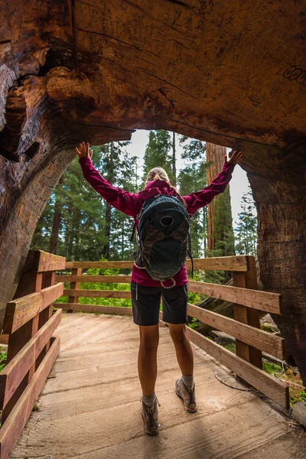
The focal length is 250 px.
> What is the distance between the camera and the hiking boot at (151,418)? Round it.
Approximately 5 feet.
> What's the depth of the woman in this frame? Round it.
Depth: 5 feet.
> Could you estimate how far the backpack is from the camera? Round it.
Approximately 4 feet.
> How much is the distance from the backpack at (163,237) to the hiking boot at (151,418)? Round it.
Roughly 4 feet.
